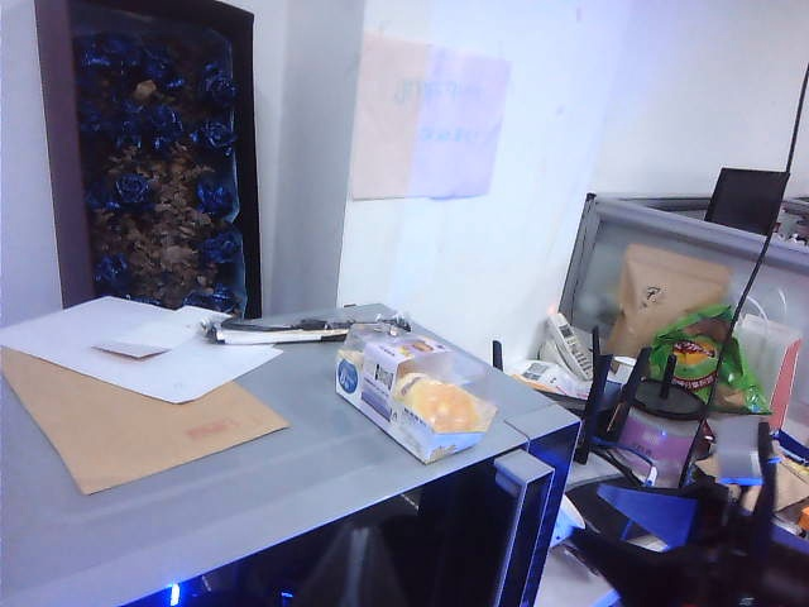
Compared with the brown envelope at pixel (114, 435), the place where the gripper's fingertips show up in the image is lower.
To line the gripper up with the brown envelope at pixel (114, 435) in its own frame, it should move 200 mm to the left and 191 mm down.
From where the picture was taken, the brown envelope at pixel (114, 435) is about 396 mm away.
